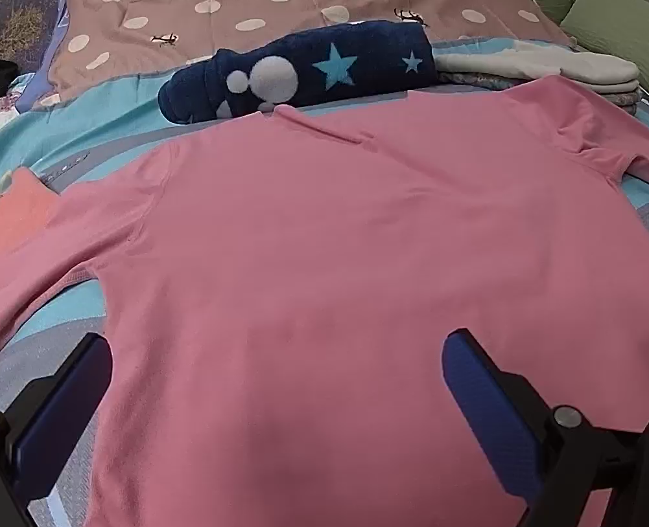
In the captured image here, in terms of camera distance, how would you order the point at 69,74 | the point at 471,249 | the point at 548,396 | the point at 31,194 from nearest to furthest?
the point at 548,396 → the point at 471,249 → the point at 31,194 → the point at 69,74

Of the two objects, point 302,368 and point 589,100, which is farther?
point 589,100

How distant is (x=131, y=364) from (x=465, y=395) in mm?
164

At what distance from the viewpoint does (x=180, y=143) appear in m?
0.357

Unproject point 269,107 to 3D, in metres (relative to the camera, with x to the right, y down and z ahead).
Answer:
(-0.069, -0.201, 0.485)

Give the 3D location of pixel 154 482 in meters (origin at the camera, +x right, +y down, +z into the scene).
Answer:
(-0.072, 0.100, 0.147)

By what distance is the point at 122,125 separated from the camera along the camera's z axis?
23.32 inches

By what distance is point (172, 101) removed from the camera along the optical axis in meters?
0.465

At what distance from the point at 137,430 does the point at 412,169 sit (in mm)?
261

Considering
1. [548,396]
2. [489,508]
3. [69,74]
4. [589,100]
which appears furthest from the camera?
[69,74]

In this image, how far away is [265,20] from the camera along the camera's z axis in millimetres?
789

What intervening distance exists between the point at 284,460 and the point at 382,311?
9.2 centimetres

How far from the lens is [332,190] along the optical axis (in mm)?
288

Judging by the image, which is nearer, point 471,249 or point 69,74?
point 471,249

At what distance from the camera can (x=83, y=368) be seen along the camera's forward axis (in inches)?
3.52

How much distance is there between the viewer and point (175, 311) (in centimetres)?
21.5

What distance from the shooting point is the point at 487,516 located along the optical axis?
0.432ft

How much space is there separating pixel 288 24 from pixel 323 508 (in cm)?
88.7

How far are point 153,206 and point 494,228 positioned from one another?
25.0 cm

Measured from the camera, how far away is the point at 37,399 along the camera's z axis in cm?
7.0

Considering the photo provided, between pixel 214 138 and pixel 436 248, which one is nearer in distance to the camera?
pixel 436 248

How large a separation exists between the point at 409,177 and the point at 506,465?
246 mm

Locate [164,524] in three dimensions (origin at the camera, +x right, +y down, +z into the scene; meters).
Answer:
(-0.063, 0.114, 0.133)
